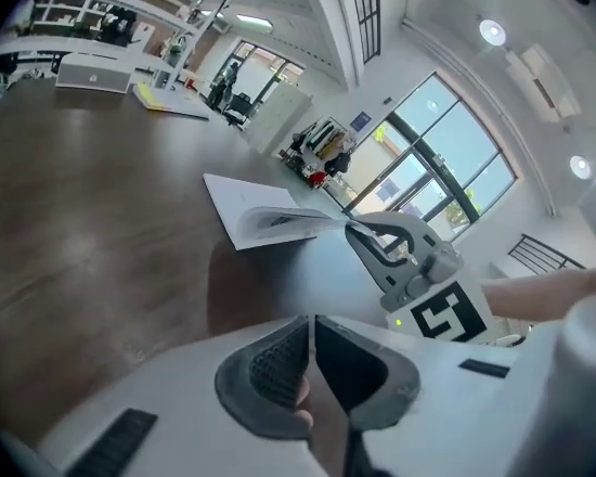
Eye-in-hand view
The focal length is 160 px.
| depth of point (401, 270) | 0.6 feet |
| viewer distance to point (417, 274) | 0.5 feet |
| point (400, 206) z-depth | 11.8 feet |
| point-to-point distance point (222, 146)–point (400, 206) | 13.9 feet |
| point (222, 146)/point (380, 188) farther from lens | point (380, 188) |
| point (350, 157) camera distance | 10.9 feet |
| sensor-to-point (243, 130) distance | 11.7 feet |
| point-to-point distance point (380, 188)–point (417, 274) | 13.7 feet |
